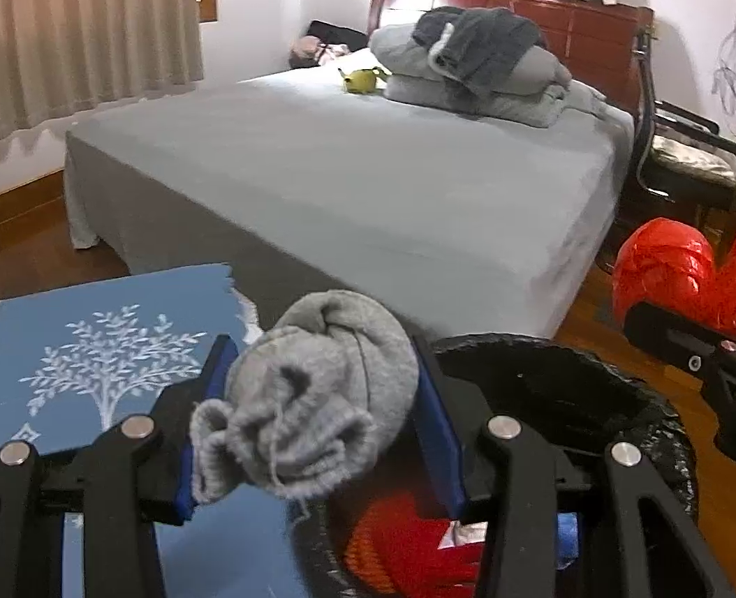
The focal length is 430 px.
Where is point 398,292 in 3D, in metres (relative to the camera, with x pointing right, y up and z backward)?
(0.044, 0.010, -0.618)

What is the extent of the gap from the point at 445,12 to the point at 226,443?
167.6cm

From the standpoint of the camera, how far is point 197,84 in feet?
7.16

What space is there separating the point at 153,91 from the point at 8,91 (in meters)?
0.83

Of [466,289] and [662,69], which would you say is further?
[662,69]

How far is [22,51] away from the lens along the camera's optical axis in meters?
1.22

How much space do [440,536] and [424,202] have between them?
0.59 metres

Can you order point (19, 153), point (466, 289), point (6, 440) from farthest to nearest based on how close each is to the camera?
point (19, 153) → point (466, 289) → point (6, 440)

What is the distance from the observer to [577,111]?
1633 mm

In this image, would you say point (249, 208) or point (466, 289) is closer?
point (466, 289)

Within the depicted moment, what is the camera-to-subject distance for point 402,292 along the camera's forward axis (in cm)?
61.6

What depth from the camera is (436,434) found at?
87 millimetres

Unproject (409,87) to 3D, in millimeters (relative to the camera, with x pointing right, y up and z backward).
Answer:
(181, 829, -1551)

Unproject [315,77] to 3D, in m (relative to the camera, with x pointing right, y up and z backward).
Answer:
(-0.249, 1.124, -1.964)

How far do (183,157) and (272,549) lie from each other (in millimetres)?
979

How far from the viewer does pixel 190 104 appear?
1.42m

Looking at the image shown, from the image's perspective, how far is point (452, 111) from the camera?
146.4 centimetres

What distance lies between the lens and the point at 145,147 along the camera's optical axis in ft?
3.46

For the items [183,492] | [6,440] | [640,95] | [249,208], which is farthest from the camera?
[640,95]

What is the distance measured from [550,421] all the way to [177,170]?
3.130ft

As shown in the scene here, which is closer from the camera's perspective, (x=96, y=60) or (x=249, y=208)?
(x=249, y=208)

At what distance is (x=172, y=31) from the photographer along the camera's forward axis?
1.81 m
